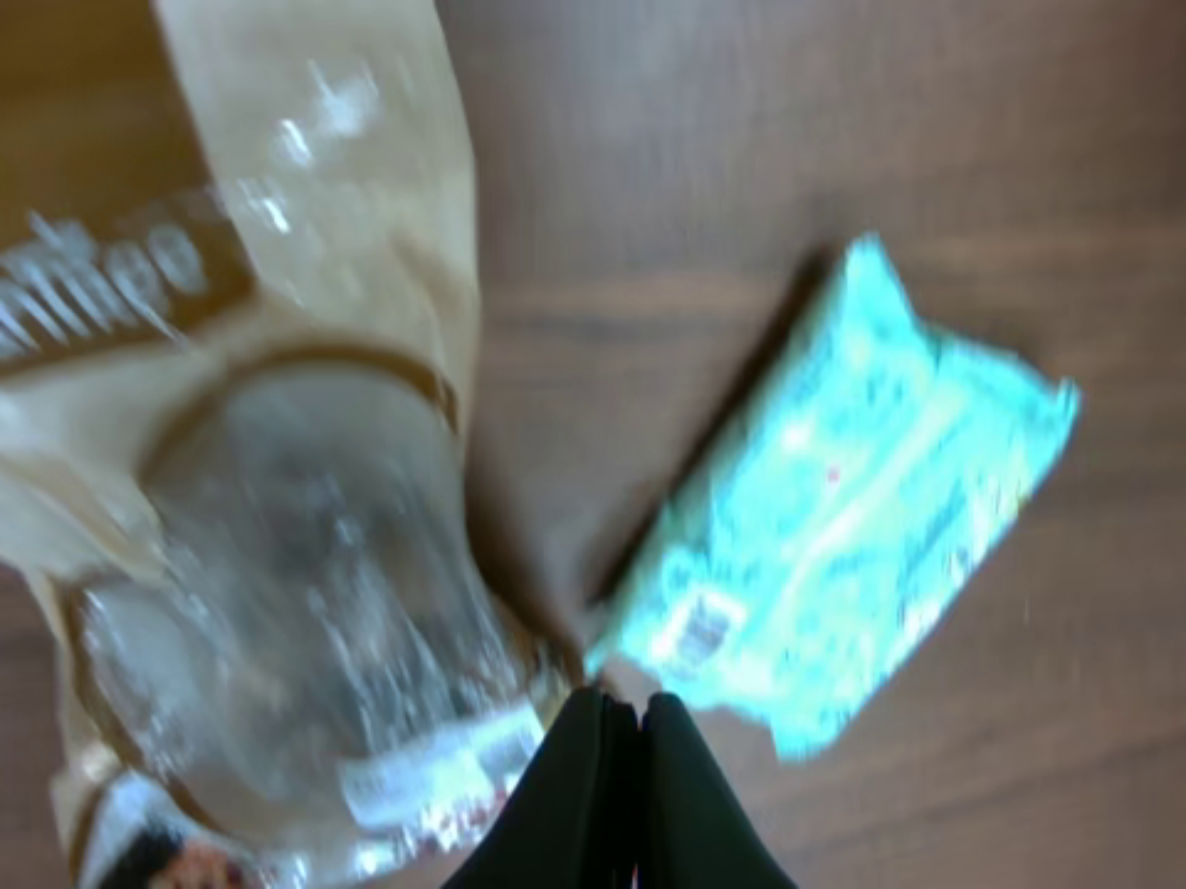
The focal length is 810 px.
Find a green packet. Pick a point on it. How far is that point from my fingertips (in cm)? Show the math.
Where the fingertips would meet: pixel (616, 730), depth ≈ 9.5 cm
Green packet: pixel (824, 534), depth ≈ 19.9 cm
Ahead = object depth − fingertip depth = 19.9 − 9.5 = 10.4 cm
Right of the fingertips ≈ 5.0 cm
Down from the fingertips ≈ -1.2 cm
Distance = √(ahead² + right² + down²) = √(10.4² + 5.0² + (-1.2)²) = 11.6 cm
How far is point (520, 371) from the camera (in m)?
0.197
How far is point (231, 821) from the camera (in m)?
0.201
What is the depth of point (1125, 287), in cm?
21.2
